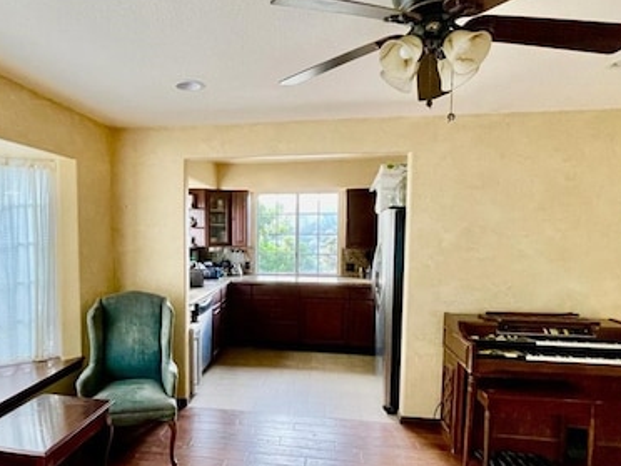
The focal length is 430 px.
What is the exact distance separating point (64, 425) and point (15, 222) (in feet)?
4.75

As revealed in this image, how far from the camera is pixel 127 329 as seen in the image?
2995 millimetres

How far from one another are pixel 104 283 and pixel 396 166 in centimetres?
276

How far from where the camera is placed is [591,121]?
3365 mm

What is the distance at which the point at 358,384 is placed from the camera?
4302 millimetres

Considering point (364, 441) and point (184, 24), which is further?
point (364, 441)

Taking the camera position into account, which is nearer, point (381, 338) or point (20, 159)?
point (20, 159)

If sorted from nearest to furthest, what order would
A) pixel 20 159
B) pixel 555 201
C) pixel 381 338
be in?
pixel 20 159 < pixel 555 201 < pixel 381 338

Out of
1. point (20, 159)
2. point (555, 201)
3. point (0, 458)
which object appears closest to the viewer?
point (0, 458)

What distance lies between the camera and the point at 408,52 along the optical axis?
1.47 meters

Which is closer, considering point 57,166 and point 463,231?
point 57,166

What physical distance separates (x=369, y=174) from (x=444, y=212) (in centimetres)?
242

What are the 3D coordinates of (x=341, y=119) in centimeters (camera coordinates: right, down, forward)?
(20, -85, 345)

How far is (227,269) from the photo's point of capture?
5908 millimetres

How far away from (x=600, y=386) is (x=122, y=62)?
3555 millimetres

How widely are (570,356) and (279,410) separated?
2.06 m

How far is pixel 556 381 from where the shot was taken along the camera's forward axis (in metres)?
3.05

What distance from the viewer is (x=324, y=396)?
3.92 meters

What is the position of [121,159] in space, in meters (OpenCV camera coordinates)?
(-1.62, -0.62, 3.51)

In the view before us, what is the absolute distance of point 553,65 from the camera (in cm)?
247

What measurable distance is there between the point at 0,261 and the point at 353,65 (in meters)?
2.48

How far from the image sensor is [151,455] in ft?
8.77

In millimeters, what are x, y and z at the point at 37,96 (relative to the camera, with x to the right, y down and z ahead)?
(-1702, -848, 2512)
